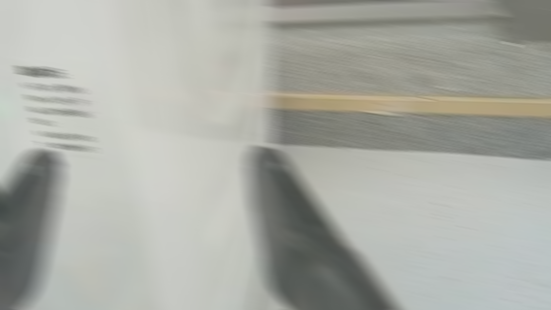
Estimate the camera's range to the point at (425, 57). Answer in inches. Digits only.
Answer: 39
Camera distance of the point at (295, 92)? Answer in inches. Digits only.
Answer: 35
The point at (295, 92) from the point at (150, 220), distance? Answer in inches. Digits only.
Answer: 27
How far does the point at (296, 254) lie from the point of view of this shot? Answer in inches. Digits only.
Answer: 3
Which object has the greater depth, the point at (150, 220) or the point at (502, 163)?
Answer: point at (502, 163)
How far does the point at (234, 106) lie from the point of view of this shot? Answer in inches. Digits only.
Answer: 17
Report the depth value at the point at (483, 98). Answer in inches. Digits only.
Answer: 35
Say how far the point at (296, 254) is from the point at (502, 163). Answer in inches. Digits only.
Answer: 37
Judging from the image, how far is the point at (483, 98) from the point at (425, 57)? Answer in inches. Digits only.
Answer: 6
